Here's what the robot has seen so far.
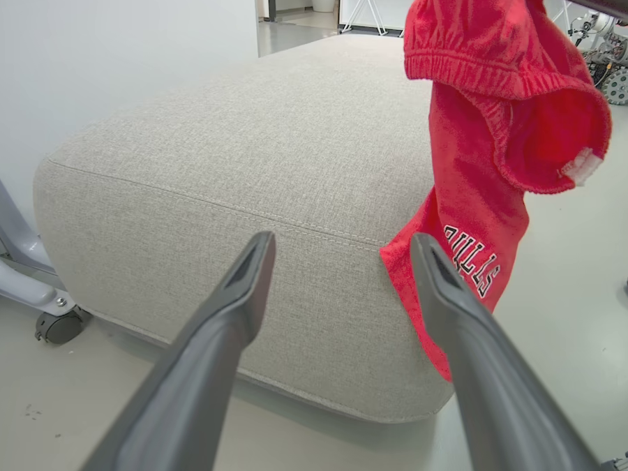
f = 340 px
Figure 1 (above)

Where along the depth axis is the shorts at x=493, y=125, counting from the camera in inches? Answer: 8.2
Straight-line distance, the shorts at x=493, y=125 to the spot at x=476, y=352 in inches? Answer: 7.4
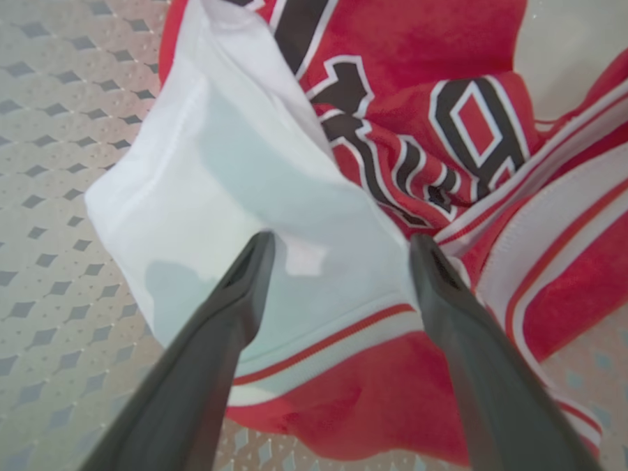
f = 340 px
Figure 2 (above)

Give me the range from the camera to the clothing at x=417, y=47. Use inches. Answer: 4.5
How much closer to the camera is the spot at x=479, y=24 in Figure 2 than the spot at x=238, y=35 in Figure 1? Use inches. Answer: 40.1
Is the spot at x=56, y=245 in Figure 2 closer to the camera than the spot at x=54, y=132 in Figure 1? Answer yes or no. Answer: Yes.
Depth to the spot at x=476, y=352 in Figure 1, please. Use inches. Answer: 2.7
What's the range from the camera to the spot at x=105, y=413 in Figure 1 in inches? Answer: 19.5
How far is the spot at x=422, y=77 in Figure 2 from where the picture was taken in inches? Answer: 4.7
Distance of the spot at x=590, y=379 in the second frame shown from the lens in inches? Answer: 5.0
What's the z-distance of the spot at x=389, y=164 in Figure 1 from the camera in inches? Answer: 13.7
